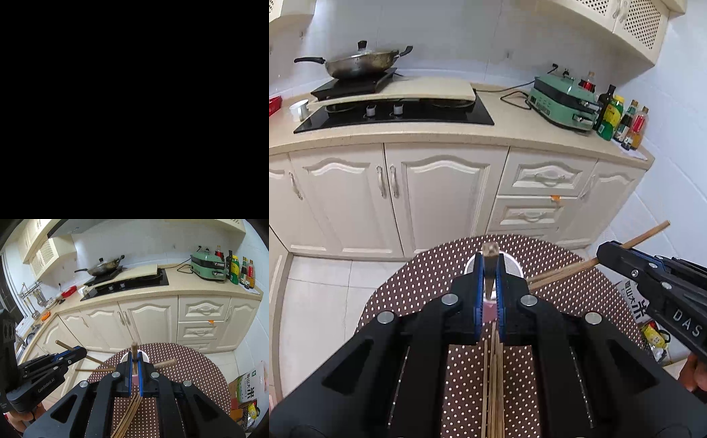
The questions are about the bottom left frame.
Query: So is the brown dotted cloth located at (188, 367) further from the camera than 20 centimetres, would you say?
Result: Yes.
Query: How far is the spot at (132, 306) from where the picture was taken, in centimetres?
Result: 69.8 centimetres.
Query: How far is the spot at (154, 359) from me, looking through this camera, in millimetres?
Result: 376 millimetres.
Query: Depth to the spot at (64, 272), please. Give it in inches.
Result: 44.2 inches.
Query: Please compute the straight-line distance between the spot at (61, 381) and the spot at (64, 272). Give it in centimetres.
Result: 167.5 centimetres.
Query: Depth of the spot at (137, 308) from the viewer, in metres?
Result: 0.700 metres.
